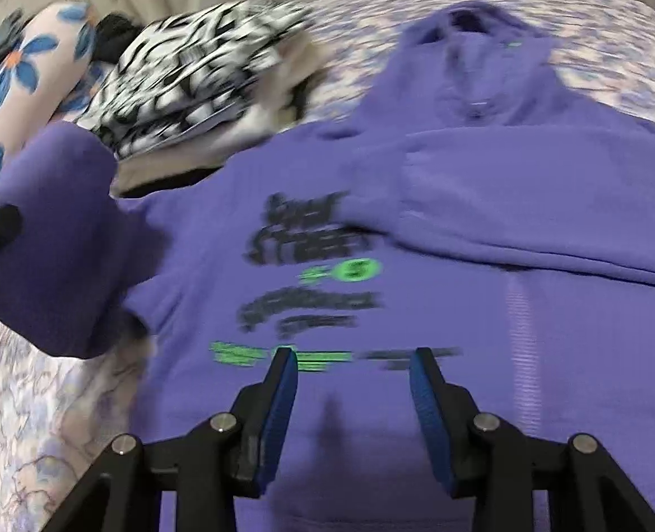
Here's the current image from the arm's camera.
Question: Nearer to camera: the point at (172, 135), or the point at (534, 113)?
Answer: point at (534, 113)

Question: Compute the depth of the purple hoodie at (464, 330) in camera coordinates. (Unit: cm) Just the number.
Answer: 17.1

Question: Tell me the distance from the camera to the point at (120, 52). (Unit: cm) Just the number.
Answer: 79.8

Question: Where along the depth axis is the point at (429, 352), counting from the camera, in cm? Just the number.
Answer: 11.2

